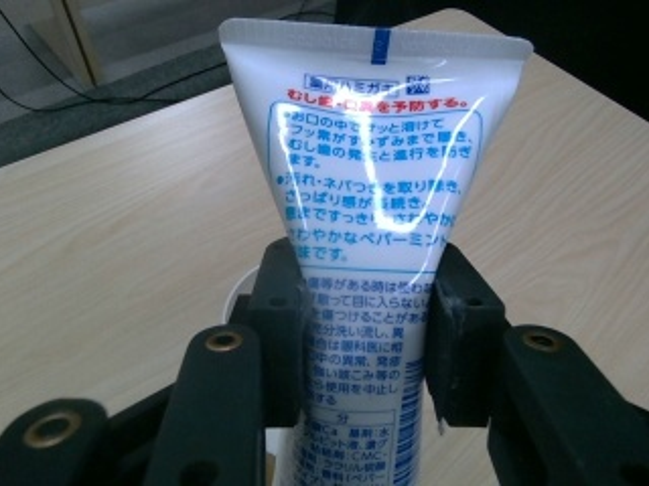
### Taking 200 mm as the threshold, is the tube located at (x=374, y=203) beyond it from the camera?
no

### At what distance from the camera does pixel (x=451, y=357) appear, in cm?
7.9 cm

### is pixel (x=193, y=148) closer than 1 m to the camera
yes

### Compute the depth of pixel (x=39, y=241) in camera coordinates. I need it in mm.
327 mm

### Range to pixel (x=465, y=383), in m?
0.080 m

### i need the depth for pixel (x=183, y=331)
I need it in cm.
30.1 cm

